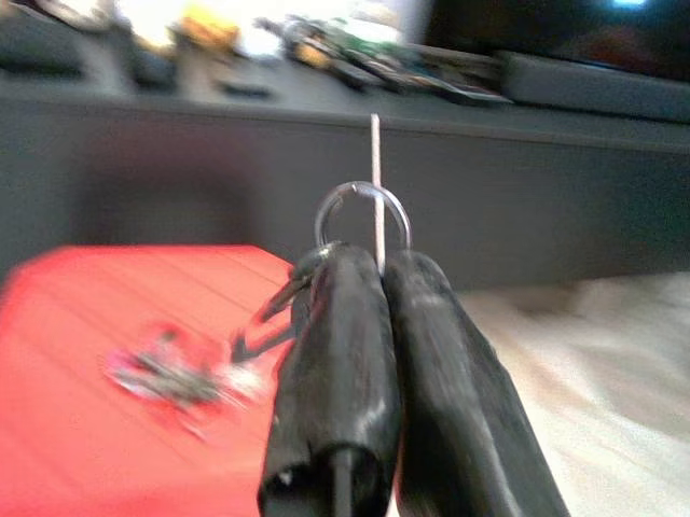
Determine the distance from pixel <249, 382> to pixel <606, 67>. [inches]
36.8 in.
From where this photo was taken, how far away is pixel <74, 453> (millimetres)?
266 mm.
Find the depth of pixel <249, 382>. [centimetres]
32.9 cm.
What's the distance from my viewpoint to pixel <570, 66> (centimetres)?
82.3 cm.
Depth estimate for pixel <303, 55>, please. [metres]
0.753 m.
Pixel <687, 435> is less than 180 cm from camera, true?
Yes.
